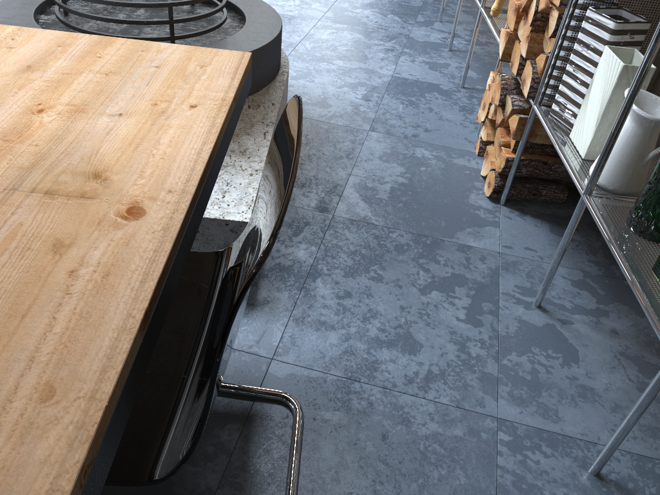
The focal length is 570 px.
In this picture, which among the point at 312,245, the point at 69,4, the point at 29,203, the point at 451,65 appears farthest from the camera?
the point at 451,65

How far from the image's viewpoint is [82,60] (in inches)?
45.5

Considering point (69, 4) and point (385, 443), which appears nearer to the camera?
point (385, 443)

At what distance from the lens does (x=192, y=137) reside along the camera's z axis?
0.96 meters

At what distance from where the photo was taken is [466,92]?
3067 mm

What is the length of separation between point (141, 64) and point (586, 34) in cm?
131

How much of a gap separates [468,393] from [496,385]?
9 cm

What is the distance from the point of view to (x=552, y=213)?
2224 millimetres

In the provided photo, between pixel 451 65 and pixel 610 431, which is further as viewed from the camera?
pixel 451 65

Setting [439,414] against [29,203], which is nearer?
[29,203]

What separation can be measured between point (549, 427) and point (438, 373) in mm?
302

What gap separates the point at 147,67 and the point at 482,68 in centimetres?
264

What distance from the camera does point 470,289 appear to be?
1.82 meters

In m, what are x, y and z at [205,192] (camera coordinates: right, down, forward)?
(-0.20, -0.09, 0.91)

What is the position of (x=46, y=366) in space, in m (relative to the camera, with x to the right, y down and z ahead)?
(-0.29, 0.12, 0.57)

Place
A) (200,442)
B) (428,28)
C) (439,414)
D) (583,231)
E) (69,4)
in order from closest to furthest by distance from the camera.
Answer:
(200,442)
(439,414)
(583,231)
(69,4)
(428,28)

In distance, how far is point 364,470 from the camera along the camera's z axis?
130 centimetres

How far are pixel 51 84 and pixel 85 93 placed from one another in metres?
0.08

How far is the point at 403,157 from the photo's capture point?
2.45 meters

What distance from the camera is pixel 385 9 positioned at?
4088mm

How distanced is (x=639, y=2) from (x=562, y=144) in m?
0.49

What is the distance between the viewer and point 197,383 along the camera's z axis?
911mm

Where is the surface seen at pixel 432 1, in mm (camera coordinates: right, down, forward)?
(788, -1875, 4379)
